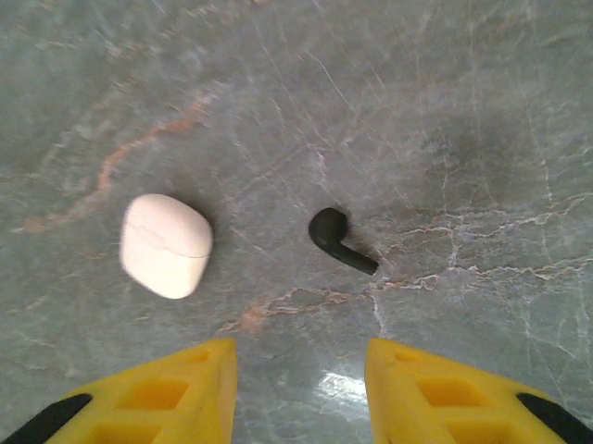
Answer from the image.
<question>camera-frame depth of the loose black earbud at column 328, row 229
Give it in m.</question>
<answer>Close to 0.141 metres.</answer>
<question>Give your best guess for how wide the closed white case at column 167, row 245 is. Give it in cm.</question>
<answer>4.5 centimetres, roughly.</answer>
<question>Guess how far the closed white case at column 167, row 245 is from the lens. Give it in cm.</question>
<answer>The closed white case at column 167, row 245 sits about 16.3 centimetres away.</answer>
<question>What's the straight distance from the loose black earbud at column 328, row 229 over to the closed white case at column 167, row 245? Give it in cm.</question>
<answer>They're about 7.4 centimetres apart.</answer>
